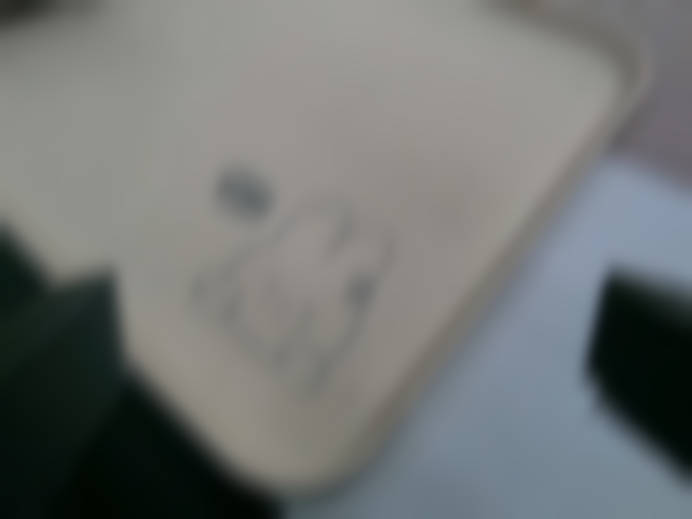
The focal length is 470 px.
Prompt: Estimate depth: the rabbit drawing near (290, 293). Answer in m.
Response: 0.191

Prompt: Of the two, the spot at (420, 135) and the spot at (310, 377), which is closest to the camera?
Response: spot at (310, 377)

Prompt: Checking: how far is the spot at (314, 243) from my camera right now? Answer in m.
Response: 0.202

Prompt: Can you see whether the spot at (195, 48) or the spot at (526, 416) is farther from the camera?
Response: spot at (195, 48)

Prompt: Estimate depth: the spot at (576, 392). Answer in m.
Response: 0.172

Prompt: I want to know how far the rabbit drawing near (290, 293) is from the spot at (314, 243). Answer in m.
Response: 0.025

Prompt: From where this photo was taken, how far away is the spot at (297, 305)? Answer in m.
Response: 0.188

